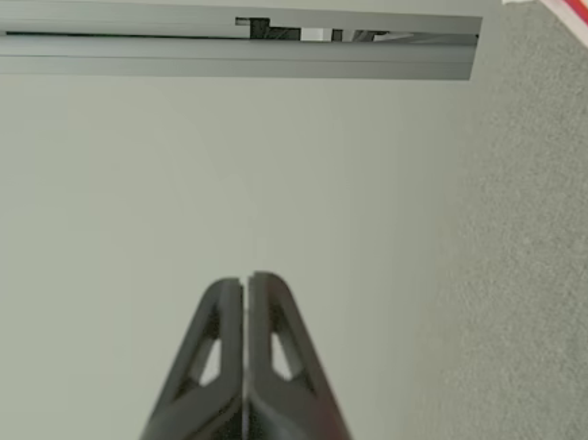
Distance of point 552,250 from the lens? [meters]
approx. 0.27 m
Distance of point 7,406 from the lens? [meters]
approx. 0.84 m
Distance of point 526,42 from the lens? [meters]
approx. 0.31 m
Distance of point 92,223 from the lens? [meters]
approx. 0.74 m
Distance of point 207,132 from the lens? [meters]
approx. 0.71 m
